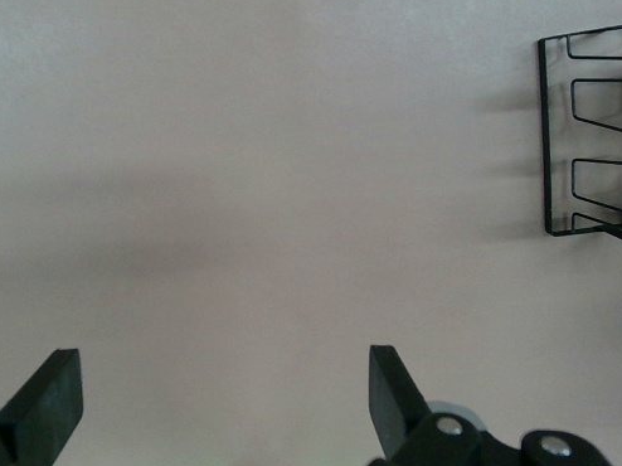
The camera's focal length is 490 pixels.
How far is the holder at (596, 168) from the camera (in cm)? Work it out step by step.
True size ≈ 22.7 cm
Edge pixels: (596, 29), (596, 232)
Apparent size = 232 - 29 = 203 px
Depth = focal length * true size / apparent size = 490 * 22.7 / 203 = 54.8 cm
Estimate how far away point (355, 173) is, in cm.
56.6
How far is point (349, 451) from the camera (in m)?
0.635
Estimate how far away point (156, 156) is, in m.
0.572
